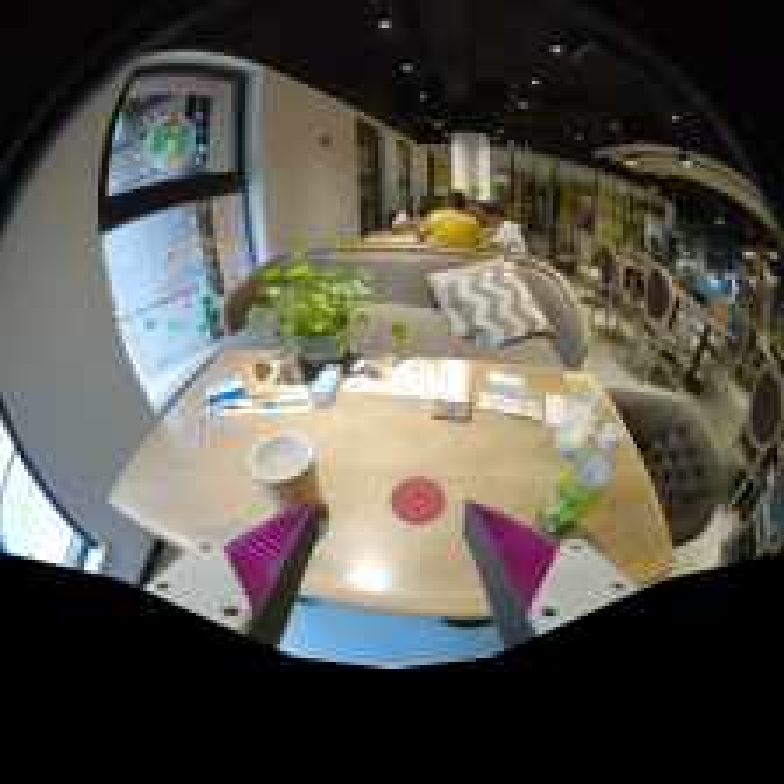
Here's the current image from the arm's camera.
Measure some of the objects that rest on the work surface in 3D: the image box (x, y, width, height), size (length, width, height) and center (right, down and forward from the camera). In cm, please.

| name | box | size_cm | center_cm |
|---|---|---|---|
| white paper cup | [248, 434, 74, 77] | [9.6, 9.5, 12.9] | [-15.1, 13.9, 42.3] |

